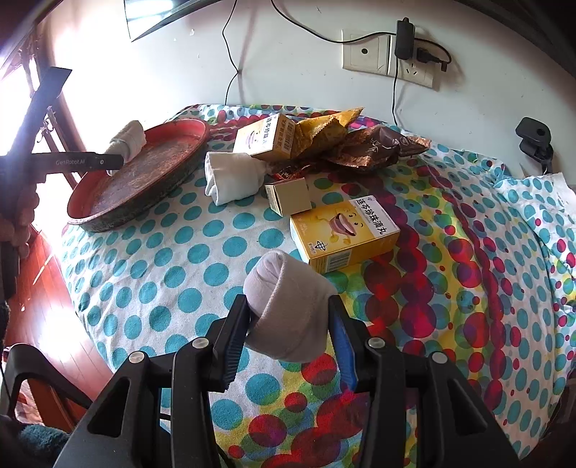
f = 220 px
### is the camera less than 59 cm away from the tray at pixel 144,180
yes

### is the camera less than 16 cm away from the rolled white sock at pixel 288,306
yes

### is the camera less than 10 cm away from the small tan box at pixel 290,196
no

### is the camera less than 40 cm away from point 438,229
yes

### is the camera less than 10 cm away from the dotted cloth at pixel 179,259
no

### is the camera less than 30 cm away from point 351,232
yes

